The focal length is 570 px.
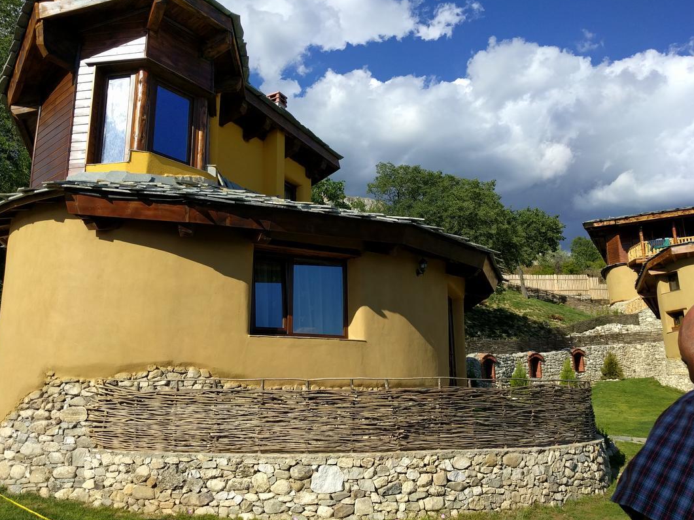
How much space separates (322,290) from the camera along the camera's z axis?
10.0 m

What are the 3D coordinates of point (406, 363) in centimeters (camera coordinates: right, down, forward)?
(106, 186, 1015)

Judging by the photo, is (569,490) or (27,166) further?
(27,166)

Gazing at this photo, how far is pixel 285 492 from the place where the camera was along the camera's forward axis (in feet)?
25.3

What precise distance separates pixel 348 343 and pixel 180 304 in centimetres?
281

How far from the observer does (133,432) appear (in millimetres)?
7916

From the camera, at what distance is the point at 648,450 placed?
72.6 inches

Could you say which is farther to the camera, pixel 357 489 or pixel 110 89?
pixel 110 89

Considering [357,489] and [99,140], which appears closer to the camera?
[357,489]

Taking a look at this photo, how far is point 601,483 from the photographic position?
34.6ft

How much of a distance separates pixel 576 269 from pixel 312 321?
56.0m

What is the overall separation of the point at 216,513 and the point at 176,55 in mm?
8124

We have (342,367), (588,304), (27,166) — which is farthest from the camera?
(588,304)

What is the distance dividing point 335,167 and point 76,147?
28.0ft

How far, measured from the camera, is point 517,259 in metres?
46.0

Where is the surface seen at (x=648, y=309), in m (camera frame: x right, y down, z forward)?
(19.59, 3.26, 37.22)

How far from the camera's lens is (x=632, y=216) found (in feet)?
125

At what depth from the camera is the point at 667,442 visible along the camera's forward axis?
1.81 meters

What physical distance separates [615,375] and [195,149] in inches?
1035

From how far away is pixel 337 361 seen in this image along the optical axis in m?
9.36

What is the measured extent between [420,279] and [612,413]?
15.1 m

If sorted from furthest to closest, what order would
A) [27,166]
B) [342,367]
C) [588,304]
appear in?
[588,304] > [27,166] > [342,367]

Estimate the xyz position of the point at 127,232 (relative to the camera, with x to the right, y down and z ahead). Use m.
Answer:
(-3.33, -0.41, 8.51)
